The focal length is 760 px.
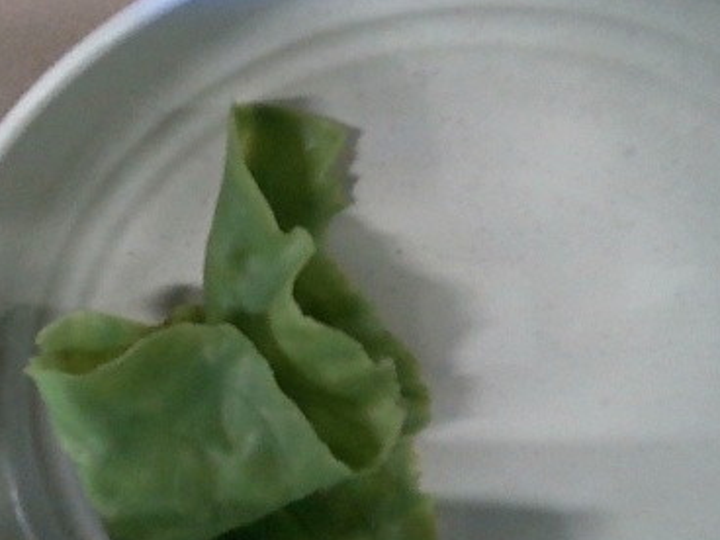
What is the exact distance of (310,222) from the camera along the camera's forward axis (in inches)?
4.76

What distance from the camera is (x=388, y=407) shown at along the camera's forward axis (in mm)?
121

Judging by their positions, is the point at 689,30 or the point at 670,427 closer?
the point at 689,30

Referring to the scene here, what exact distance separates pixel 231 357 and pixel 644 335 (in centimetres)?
6.7

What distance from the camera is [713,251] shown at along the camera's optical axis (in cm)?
12.0

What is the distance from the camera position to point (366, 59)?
108 millimetres

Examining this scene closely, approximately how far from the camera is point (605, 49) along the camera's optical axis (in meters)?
0.11

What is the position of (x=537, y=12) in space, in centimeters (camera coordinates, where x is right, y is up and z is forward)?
(2.3, 3.4, 10.3)

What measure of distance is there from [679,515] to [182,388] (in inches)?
3.70

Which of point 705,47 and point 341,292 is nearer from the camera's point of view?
point 705,47

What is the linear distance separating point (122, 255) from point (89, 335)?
0.055ft

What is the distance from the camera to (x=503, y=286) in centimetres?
12.5

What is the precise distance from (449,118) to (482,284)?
28mm

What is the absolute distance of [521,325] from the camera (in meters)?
0.13

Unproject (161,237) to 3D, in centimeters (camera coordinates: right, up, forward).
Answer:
(-3.4, 0.5, 12.9)

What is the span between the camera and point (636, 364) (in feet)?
0.42

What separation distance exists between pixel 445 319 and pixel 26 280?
0.236ft

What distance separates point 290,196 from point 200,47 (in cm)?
2.6

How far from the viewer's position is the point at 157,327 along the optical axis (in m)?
0.12

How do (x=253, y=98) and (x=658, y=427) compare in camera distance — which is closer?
(x=253, y=98)

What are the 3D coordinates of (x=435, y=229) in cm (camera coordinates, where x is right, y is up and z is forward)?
(1.2, 0.6, 12.1)
